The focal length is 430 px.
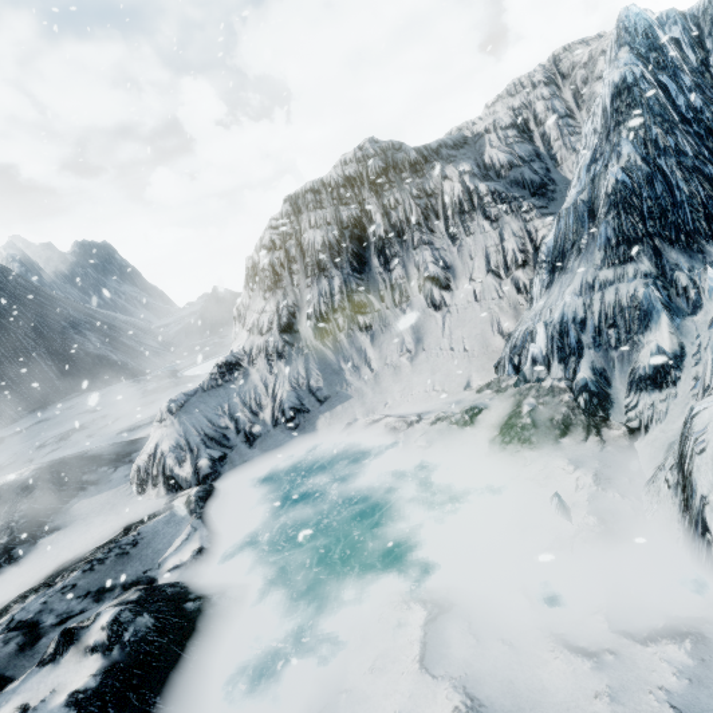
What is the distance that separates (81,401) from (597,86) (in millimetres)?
22460

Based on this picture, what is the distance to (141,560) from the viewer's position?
5.10 metres

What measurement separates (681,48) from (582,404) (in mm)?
7096

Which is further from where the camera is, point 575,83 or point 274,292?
point 575,83

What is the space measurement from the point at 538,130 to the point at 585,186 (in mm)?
4521

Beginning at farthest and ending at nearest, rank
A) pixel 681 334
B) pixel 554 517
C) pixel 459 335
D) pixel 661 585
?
pixel 459 335 > pixel 681 334 > pixel 554 517 > pixel 661 585

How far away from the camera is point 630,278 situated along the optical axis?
5.66m

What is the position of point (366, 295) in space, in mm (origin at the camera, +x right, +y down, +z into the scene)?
(223, -1338, 9492)

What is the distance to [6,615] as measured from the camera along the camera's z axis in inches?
178

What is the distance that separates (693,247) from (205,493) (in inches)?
299

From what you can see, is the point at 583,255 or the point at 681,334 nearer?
the point at 681,334

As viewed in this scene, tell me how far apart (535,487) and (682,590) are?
1.48 metres

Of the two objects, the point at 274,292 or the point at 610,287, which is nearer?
the point at 610,287

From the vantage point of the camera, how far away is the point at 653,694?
2211mm

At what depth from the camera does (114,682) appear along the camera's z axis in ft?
10.5

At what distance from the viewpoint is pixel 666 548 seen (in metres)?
3.25

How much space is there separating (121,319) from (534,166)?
35382mm

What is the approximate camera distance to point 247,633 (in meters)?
3.85

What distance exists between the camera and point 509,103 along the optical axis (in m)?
11.7

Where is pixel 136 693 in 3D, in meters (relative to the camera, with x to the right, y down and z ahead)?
(-1.67, 2.55, 3.20)

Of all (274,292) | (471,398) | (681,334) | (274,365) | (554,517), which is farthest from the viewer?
(274,292)

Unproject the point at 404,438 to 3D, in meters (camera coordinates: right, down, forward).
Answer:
(0.69, 1.20, 6.18)

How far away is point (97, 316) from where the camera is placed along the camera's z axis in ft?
98.1
